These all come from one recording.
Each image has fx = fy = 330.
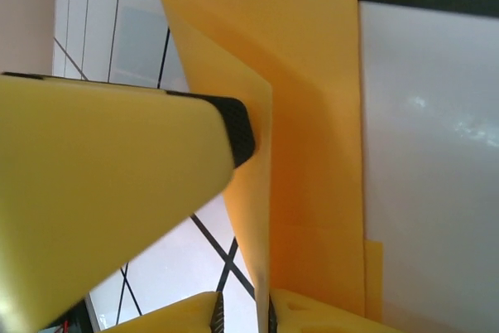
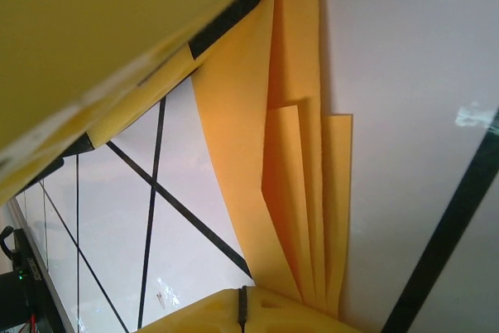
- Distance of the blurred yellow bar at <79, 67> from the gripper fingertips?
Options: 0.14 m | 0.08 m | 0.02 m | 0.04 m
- 0.08 m
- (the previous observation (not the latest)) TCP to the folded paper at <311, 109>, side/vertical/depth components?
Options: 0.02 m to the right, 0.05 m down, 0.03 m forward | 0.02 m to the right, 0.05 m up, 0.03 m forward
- 0.02 m to the right, 0.05 m up, 0.03 m forward
